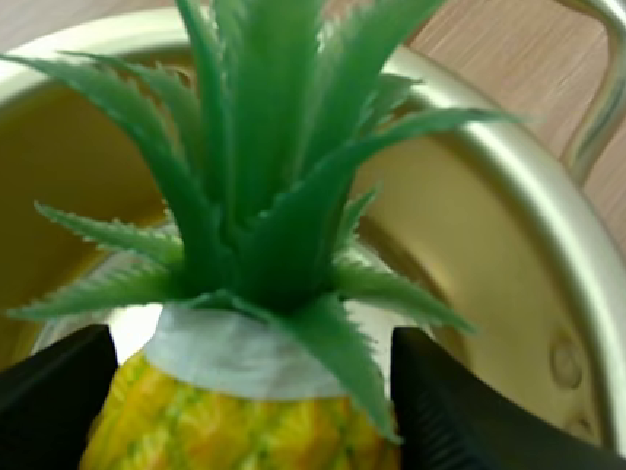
Along the viewing direction, how far away is the point at [466, 435], in cm? -> around 7.3 cm
Along the viewing direction, how far away is the point at [469, 24], in cm? -> around 22.0 cm
Along the viewing direction, how far away is the point at [546, 48], in cm? -> around 21.7 cm
Along the viewing direction, how far away is the point at [572, 22], in cm? -> around 22.2 cm
Along the viewing direction, how far away is the point at [534, 191], in cm? -> around 11.1 cm
Along the viewing direction, how far away is the point at [447, 387], in cm? -> around 8.8 cm
Quick one: depth of the point at [623, 162], in cm? -> around 19.9 cm
